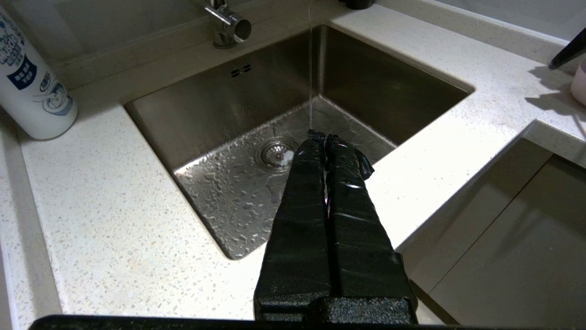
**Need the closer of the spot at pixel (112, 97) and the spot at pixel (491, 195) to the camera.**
spot at pixel (112, 97)

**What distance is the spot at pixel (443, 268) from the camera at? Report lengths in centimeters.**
85.5

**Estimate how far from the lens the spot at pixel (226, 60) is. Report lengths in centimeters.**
62.2

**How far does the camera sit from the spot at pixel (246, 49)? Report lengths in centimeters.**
64.5

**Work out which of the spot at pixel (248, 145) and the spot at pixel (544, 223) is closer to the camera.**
spot at pixel (544, 223)

